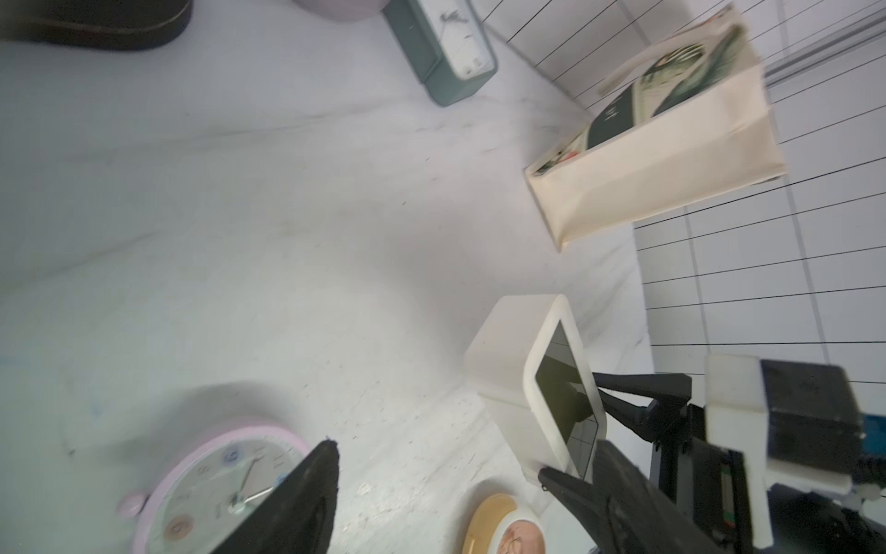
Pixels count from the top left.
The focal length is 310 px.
Horizontal and vertical move so the jaws point at the canvas bag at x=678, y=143?
Answer:
Right: 0.254 meters, up: 0.056 meters.
Question for the scene: gripper goes 0.5 meters ahead in its facing direction — is the grey-green square clock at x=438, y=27 still beyond it?
Answer:
Nope.
gripper to the grey-green square clock: go left or go right?
Answer:
Left.
Compute the distance along the gripper's forward axis from the finger tips to the canvas bag.
Answer:
0.325 meters.
For the gripper to line up with the grey-green square clock, what vertical move in the end effector's frame is needed?
Answer:
Up: 0.162 meters.
